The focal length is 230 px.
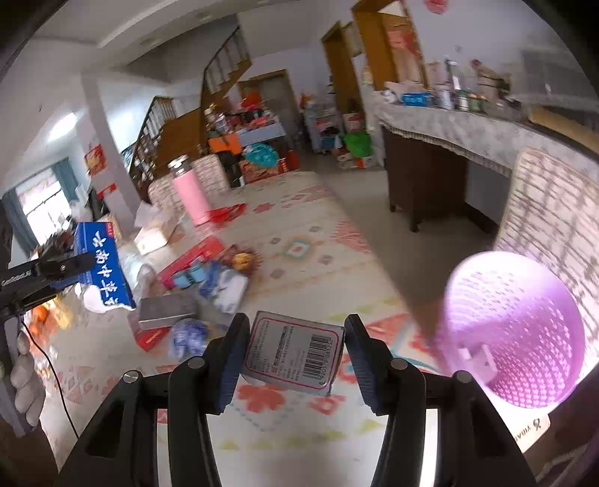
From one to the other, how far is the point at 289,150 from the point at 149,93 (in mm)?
4009

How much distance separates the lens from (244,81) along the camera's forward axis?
11.543 ft

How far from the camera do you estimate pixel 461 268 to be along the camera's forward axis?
8.28 inches

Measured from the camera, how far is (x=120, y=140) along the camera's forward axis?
3.574 m

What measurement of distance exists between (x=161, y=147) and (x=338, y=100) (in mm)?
3301

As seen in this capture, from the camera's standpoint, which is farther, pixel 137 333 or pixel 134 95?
pixel 134 95

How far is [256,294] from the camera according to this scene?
12.04 inches

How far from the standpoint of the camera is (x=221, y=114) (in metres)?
2.649

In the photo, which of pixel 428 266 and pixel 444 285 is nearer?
pixel 444 285

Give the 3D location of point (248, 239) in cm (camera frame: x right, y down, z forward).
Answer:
(-9.1, -3.7, 43.3)

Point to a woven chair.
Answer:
(554,210)

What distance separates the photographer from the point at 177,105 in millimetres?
3984

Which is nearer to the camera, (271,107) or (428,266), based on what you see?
(428,266)

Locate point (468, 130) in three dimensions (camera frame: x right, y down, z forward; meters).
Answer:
(0.708, -0.523, 0.625)

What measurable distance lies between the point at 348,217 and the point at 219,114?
3153 mm

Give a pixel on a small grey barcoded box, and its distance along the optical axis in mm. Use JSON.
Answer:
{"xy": [294, 352], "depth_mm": 96}

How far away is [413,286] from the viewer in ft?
3.791

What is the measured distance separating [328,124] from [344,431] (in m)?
4.153

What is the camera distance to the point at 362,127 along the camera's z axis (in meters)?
2.915

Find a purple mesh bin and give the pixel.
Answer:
[524,337]
